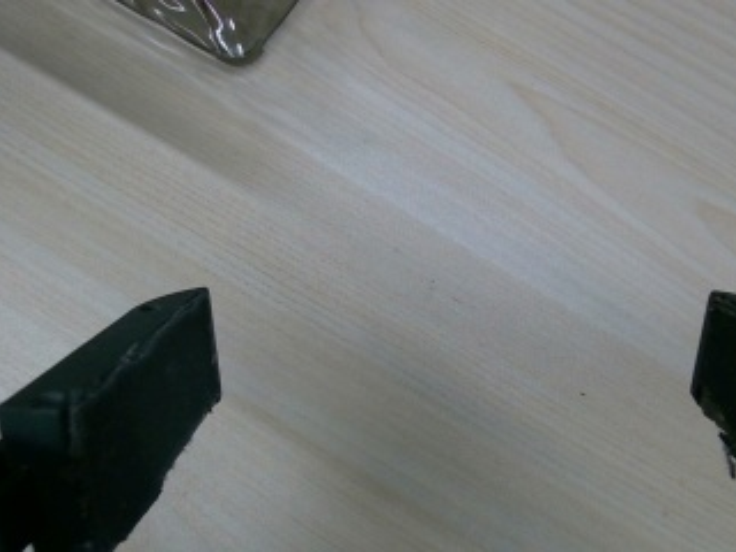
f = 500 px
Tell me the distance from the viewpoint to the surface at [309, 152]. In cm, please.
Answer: roughly 18.2 centimetres
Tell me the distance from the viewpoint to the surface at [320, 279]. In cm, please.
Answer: roughly 17.1 centimetres
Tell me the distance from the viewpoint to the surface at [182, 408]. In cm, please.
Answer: roughly 8.2 centimetres
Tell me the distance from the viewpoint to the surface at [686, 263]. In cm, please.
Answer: roughly 17.8 centimetres
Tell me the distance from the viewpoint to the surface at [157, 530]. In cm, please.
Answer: roughly 15.2 centimetres
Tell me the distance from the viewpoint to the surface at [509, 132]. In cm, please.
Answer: roughly 18.8 centimetres
